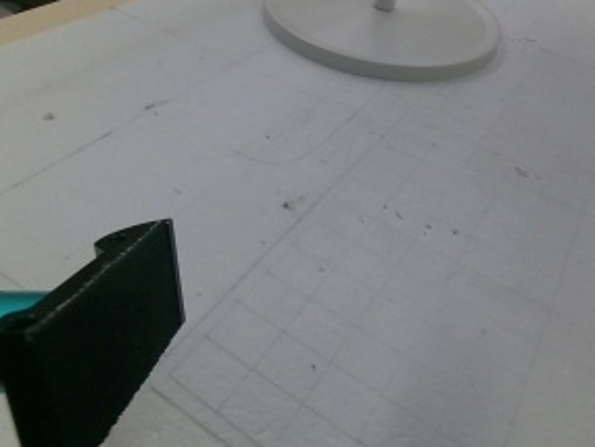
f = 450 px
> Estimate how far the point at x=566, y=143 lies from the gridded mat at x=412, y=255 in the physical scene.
Around 16.5 cm.
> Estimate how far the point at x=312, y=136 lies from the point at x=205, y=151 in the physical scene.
Around 6.4 cm.
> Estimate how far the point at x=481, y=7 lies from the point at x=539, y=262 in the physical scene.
Around 30.3 cm.
